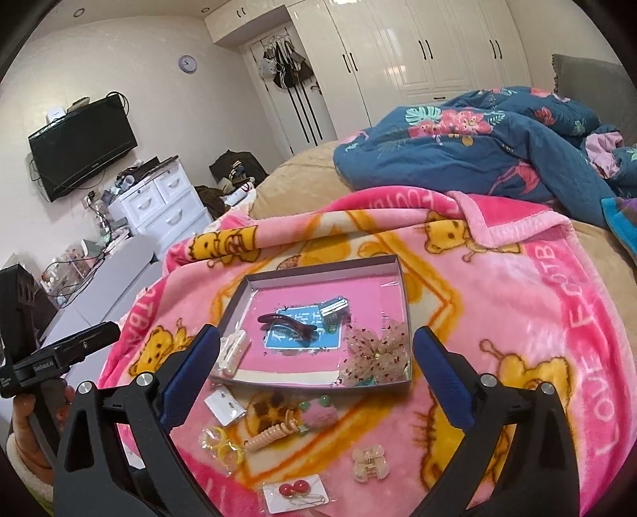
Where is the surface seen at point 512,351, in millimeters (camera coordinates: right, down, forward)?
(252, 116, 223)

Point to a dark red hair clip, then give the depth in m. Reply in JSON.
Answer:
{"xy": [286, 321], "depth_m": 0.370}

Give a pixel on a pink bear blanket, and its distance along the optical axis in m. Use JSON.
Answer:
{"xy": [518, 298], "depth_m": 0.267}

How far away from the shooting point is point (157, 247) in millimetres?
1268

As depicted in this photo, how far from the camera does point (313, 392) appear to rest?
272 mm

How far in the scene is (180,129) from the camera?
1.723 metres

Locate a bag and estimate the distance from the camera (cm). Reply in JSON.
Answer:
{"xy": [221, 444], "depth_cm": 24.3}

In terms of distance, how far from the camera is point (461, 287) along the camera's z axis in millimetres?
334

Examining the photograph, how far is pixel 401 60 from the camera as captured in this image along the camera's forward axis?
1.697m

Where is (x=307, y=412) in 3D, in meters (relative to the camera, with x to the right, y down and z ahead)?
(-0.010, 0.173, 0.241)

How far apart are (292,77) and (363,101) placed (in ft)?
3.624

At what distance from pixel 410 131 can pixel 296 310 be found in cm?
51.6

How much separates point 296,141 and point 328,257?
10.494 ft

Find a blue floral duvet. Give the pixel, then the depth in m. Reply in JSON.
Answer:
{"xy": [478, 147], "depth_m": 0.421}

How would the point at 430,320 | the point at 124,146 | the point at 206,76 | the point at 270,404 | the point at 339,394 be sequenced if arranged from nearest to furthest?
the point at 339,394 → the point at 270,404 → the point at 430,320 → the point at 124,146 → the point at 206,76

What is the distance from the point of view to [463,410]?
6.0 centimetres

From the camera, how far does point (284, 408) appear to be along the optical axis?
280 millimetres

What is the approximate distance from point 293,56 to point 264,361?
3359 millimetres

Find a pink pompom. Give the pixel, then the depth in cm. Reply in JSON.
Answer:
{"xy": [319, 416], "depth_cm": 23.5}

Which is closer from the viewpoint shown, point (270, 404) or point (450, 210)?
point (270, 404)

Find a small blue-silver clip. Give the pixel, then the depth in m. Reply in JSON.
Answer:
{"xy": [335, 308], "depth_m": 0.356}

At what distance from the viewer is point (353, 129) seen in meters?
2.361

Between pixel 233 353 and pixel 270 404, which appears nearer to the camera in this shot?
pixel 270 404
